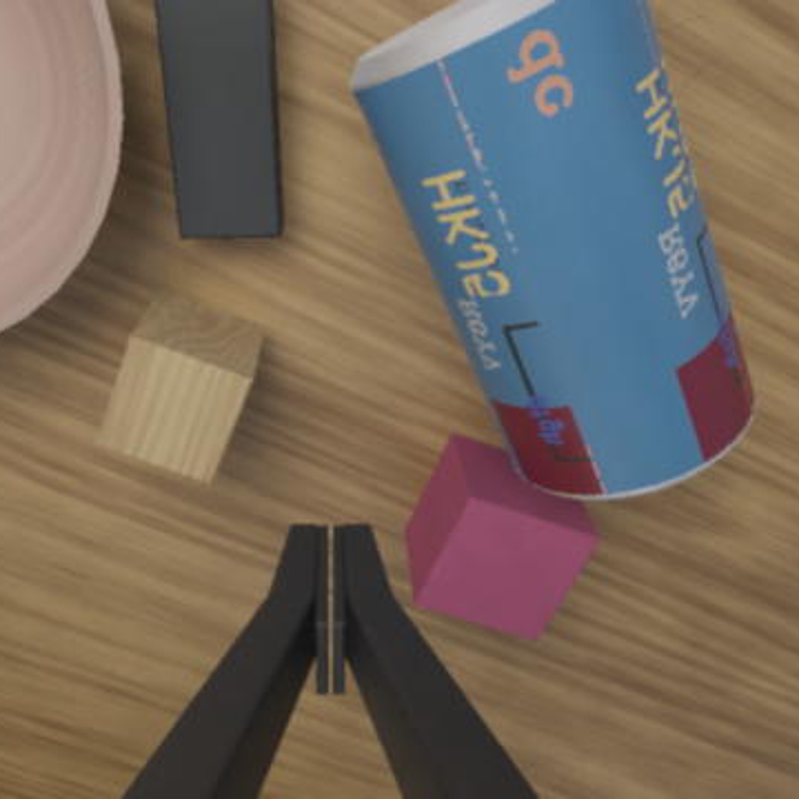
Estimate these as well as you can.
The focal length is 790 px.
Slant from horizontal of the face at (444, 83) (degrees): 28 deg
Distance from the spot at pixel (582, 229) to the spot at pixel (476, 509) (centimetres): 9 cm
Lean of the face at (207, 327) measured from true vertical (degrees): 0 deg
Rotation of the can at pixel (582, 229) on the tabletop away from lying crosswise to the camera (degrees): 67 deg
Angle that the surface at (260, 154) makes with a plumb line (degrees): 90 deg
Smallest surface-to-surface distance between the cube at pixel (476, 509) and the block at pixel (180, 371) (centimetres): 7 cm
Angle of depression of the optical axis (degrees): 64 deg
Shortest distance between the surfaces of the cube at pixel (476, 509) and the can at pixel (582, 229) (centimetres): 1 cm
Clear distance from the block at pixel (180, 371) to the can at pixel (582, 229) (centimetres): 5 cm
